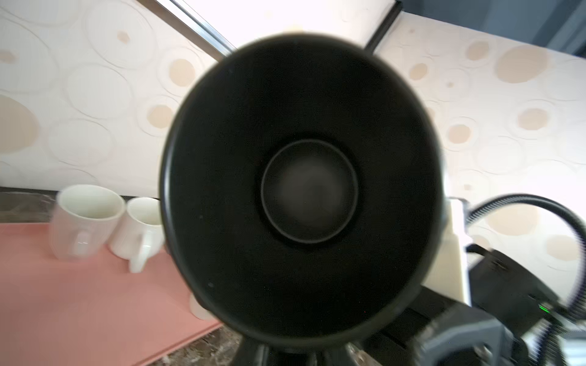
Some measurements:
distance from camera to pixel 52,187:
43.6 cm
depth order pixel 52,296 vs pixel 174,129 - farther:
pixel 52,296
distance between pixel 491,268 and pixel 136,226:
50.7 cm
